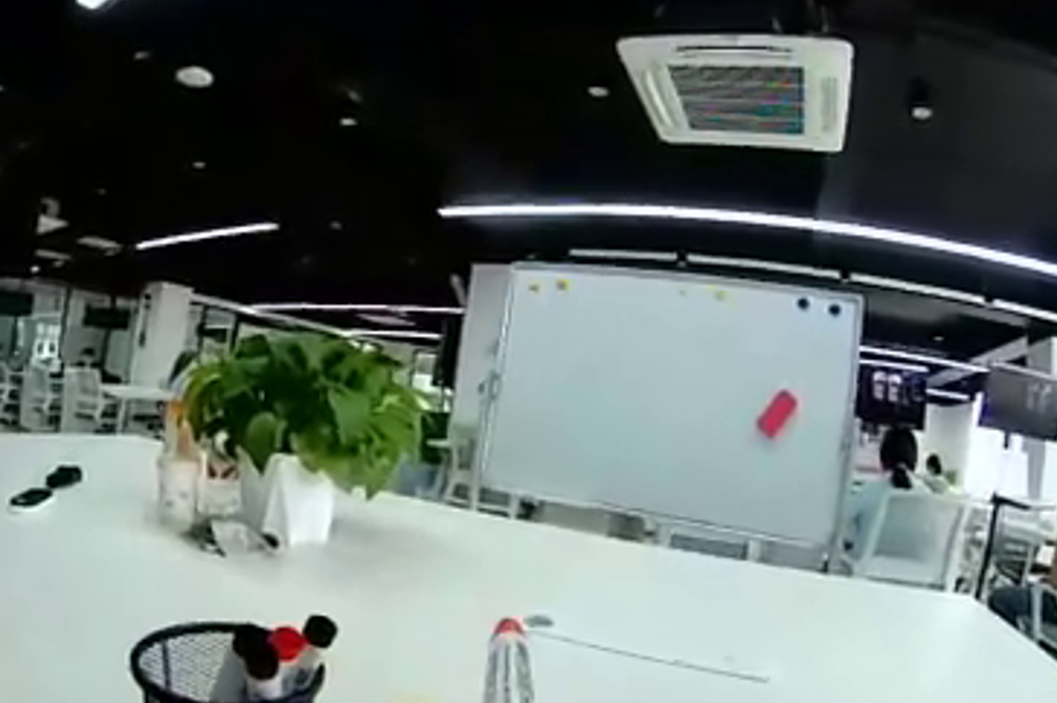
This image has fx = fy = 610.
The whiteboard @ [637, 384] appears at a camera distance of 1434 mm.
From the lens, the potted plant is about 756 mm away.
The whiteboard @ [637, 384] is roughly 586 mm across.
